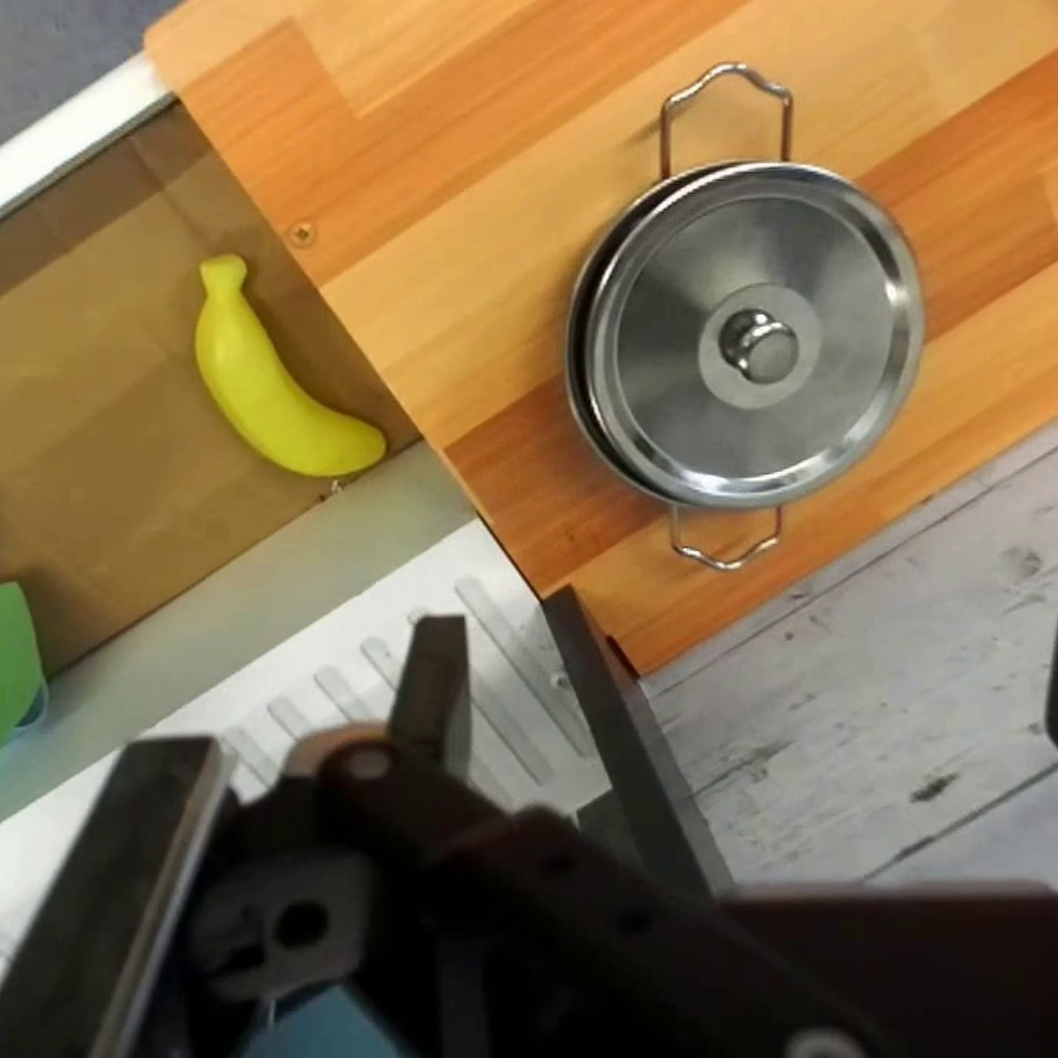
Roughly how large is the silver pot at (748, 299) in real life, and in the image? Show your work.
Physical size ≈ 9.6 cm
Edges: (583, 431), (871, 201)
Size in pixels = √((871 - 583)² + (431 - 201)²) = 369 px
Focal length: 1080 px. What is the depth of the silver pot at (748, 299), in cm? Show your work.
Depth = focal length × physical size / size in pixels = 1080 × 9.6 / 369 = 28.1 cm
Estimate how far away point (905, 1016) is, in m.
0.079
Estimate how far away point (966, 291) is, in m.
0.339
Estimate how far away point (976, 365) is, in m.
0.349
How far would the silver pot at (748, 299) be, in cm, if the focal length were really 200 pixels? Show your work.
Depth = focal length × physical size / size in pixels = 200 × 9.6 / 369 = 5.2 cm
